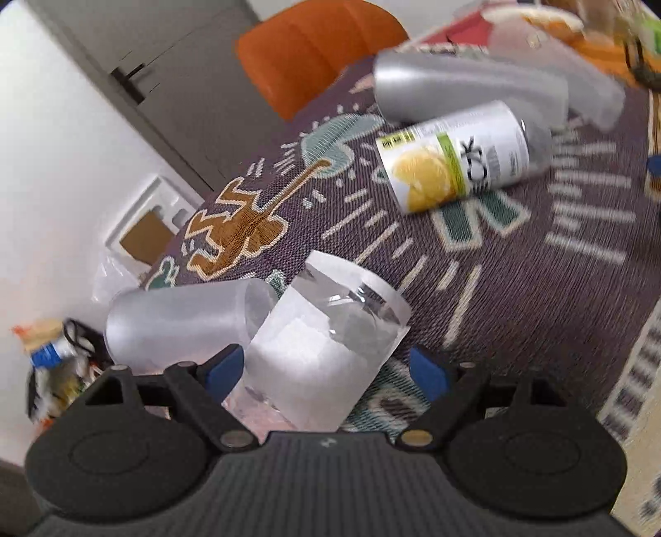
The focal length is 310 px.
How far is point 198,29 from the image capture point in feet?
3.438

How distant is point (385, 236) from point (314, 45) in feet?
2.231

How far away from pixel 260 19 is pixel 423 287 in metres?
1.759

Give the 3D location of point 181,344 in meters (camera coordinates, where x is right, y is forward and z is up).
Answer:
(-0.109, 0.208, -0.051)

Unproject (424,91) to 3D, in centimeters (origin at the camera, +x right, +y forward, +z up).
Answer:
(8.8, 23.4, 16.8)

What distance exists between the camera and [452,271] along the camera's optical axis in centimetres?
19.5

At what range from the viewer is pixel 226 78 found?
1275 millimetres

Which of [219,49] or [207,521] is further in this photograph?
[219,49]

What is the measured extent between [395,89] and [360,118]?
0.099m

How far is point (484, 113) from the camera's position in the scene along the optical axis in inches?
6.70

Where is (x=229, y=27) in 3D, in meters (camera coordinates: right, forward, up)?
(-0.502, 1.134, 1.276)

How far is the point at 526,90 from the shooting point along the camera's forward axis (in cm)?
18.6

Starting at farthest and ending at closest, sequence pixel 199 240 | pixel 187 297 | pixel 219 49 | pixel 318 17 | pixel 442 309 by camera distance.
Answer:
pixel 219 49 > pixel 318 17 > pixel 199 240 > pixel 187 297 > pixel 442 309

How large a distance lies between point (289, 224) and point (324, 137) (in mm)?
134

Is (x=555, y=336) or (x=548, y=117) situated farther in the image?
(x=548, y=117)

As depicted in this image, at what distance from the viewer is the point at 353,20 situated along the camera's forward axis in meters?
0.604

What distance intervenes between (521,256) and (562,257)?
30 mm

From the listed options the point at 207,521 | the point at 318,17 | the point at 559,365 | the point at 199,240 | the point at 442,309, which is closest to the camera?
the point at 207,521

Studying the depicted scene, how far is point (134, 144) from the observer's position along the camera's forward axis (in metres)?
1.165

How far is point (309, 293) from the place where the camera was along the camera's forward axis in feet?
0.475

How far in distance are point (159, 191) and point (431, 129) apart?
1487 mm

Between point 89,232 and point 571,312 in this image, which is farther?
point 89,232

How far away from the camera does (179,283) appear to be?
1.071 feet
